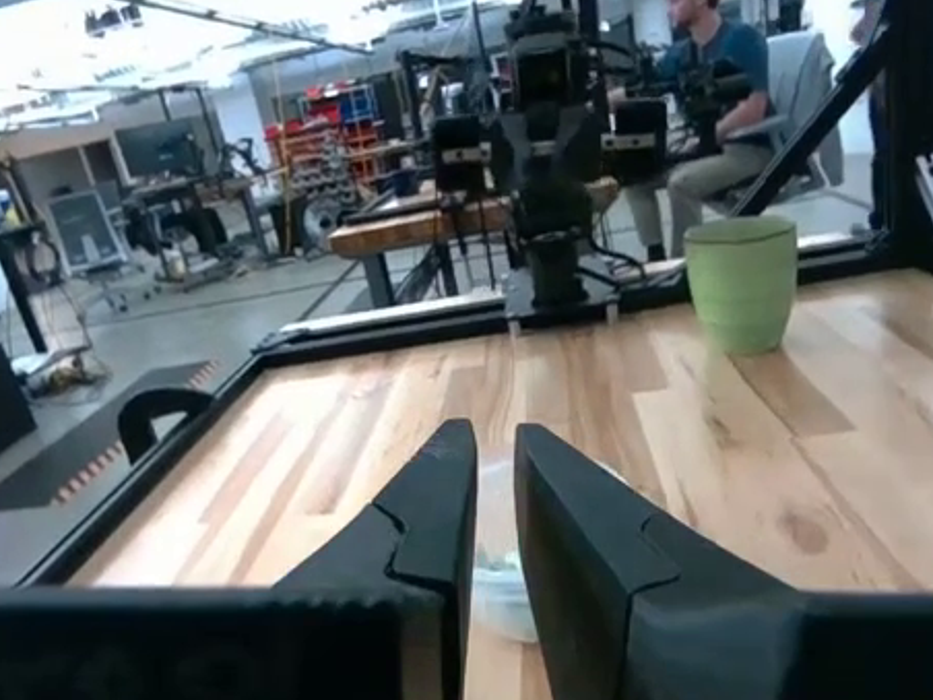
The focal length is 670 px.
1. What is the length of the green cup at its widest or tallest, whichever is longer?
12.0 centimetres
